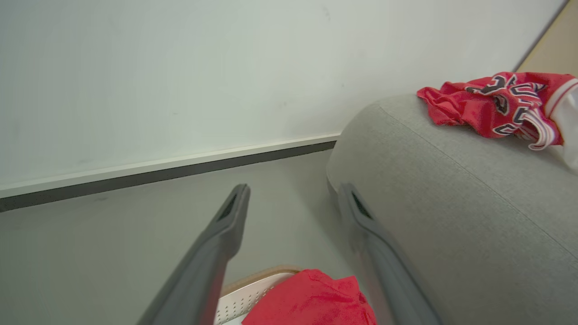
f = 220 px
The point at (129, 299) and the point at (268, 85): which of them is farther from the lens? Return JSON.
Answer:
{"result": "point at (268, 85)"}
The jersey at (492, 108) and the point at (280, 76): which of them is farther from the lens? Return JSON.
Answer:
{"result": "point at (280, 76)"}
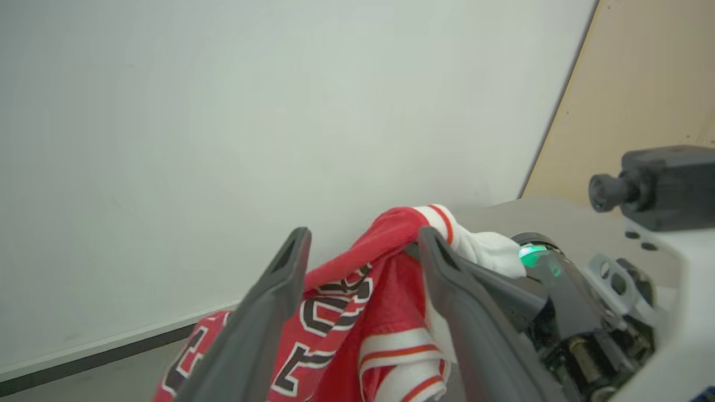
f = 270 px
The point at (289, 49) and the jersey at (346, 313): which of them is farther from the lens? Return JSON.
Answer:
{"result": "point at (289, 49)"}
The point at (74, 201) and the point at (578, 165): which of them is farther from the lens? Return JSON.
Answer:
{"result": "point at (578, 165)"}
